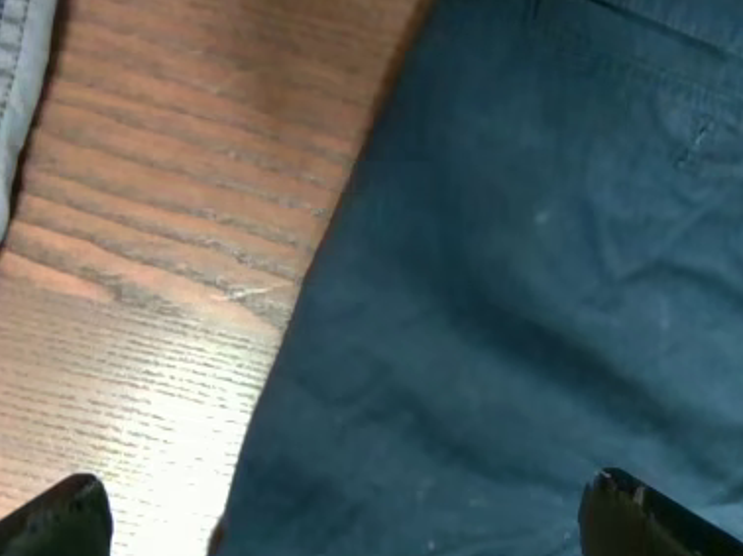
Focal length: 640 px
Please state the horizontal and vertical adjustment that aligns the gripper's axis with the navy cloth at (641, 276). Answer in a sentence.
It's 10.8 centimeters right and 2.9 centimeters down.
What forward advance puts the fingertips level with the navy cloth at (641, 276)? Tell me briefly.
About 14.0 centimeters.
